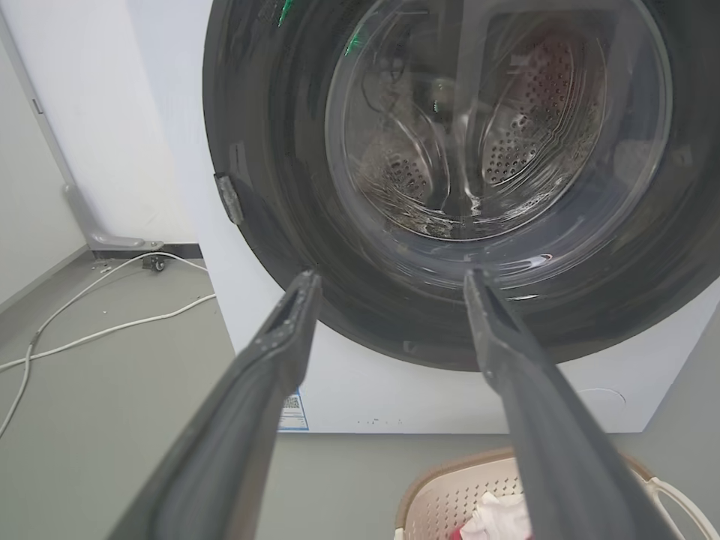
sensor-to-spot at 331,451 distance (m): 0.625
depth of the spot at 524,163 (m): 0.394
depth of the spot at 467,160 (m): 0.401
